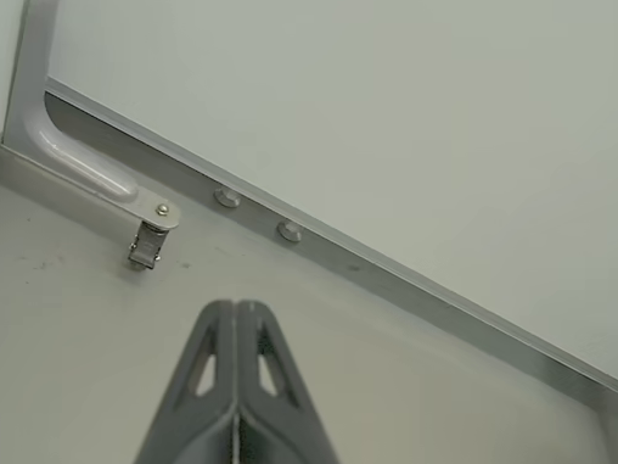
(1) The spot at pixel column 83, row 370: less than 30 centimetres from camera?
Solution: No
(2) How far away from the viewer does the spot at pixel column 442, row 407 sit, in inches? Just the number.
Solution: 30.6
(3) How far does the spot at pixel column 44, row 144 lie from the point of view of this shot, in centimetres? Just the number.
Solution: 58.7
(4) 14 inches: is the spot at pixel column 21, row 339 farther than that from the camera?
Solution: Yes
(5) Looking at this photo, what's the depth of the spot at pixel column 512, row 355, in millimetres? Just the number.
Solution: 927
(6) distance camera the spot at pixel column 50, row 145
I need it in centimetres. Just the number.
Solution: 58.9
